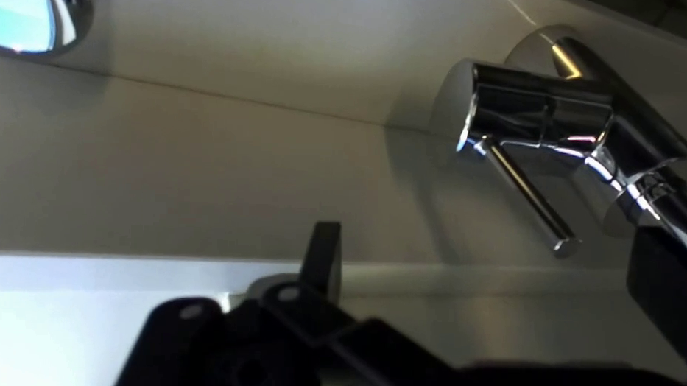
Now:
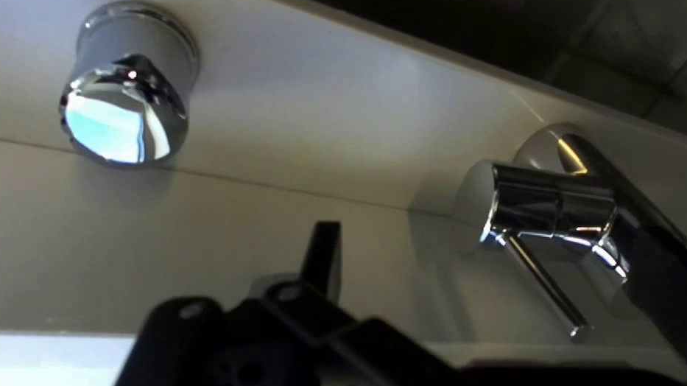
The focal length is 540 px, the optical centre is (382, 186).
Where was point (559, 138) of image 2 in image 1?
[554, 41]
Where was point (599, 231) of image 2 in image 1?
[593, 141]
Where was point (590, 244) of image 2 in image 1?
[582, 155]
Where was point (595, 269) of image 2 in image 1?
[587, 183]
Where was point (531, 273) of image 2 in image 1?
[516, 188]
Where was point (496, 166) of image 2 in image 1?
[478, 66]
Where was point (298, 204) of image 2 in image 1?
[258, 117]
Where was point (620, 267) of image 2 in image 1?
[616, 181]
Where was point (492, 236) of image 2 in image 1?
[470, 144]
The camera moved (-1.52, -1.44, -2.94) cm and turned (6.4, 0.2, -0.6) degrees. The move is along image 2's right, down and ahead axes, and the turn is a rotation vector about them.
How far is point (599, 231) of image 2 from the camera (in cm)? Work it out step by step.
In image 1: (593, 141)
Lens distortion: small
With the camera's turn undone = (593, 141) rotated by (-6.4, -0.2, 0.6) degrees = (590, 204)
Disparity in y = 204 − 231 = -27 px
Pixels from centre = 204 − 186 = 18 px
Depth = (focal length × move down − pixels from centre × move ahead) / disparity = (540 × (-1.44) − 18 × (-2.94)) / (-27) = (-777.6 − (-52.92)) / (-27) = -724.68 / (-27) = 26.8 cm
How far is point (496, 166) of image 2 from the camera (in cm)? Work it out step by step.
In image 1: (478, 66)
Lens distortion: small
With the camera's turn undone = (478, 66) rotated by (-6.4, -0.2, 0.6) degrees = (475, 129)
Disparity in y = 129 − 166 = -37 px
Pixels from centre = 129 − 186 = -57 px
Depth = (focal length × move down − pixels from centre × move ahead) / disparity = (540 × (-1.44) − (-57) × (-2.94)) / (-37) = (-777.6 − 167.58) / (-37) = -945.18 / (-37) = 25.5 cm
